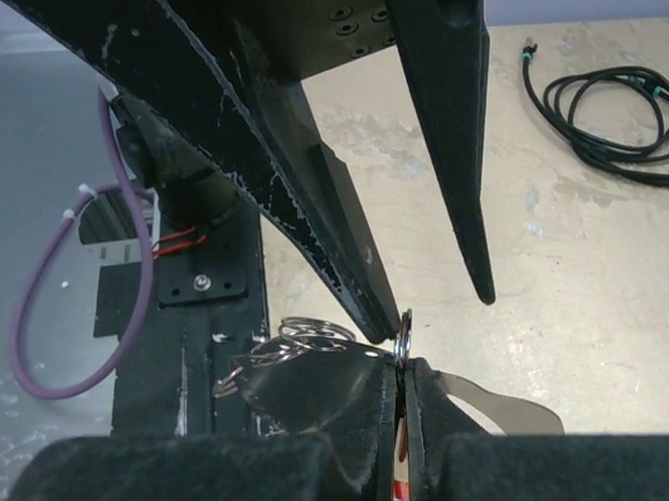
Q1. I'd like to know the distance between the surface at column 219, row 120 and the surface at column 40, row 253. A rough figure will do.
A1. It comes to 44 cm.

Q2. What depth does the camera see the surface at column 537, row 126 at? A rough figure will do.
A2. Roughly 57 cm from the viewpoint.

Q3. Order the surface at column 40, row 253 and the surface at column 219, row 120 by distance to the camera: which is closest?
A3. Should be the surface at column 219, row 120.

Q4. Quick one: depth of the surface at column 358, row 399? A rough figure will do.
A4. The camera is 11 cm from the surface at column 358, row 399.

Q5. Along the viewing direction, how far away is the surface at column 599, row 331? A rough figure will do.
A5. The surface at column 599, row 331 sits about 43 cm away.

Q6. Which is nearest the camera out of the surface at column 502, row 263 and the surface at column 474, row 270?
A6. Should be the surface at column 474, row 270.

